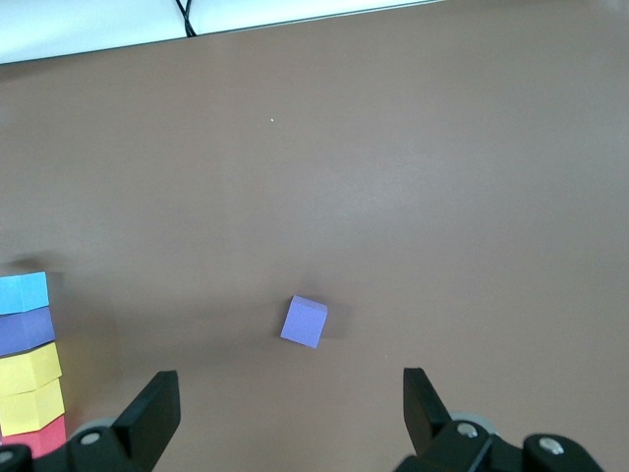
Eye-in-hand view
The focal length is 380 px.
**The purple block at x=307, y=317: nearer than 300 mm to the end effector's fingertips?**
Nope

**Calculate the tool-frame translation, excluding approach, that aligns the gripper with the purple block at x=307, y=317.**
Left: 1 mm, then down: 115 mm

